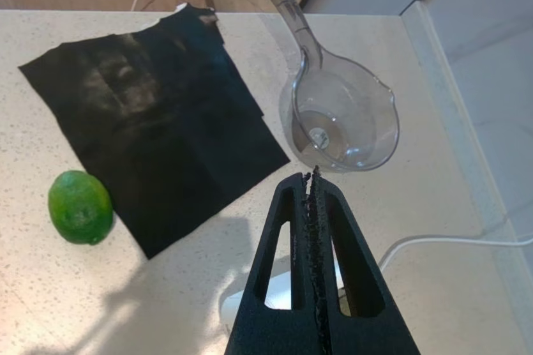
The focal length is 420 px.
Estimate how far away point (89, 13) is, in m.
0.515
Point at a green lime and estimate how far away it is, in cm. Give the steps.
Pixel: (79, 206)
Opposite edges: (81, 170), (81, 244)
Size in pixels = 244 − 170 = 74 px
Real size ≈ 7.6 cm
Depth = focal length × real size / size in pixels = 420 × 7.6 / 74 = 43.1 cm
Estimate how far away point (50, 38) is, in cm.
49.0
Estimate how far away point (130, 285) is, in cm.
45.6
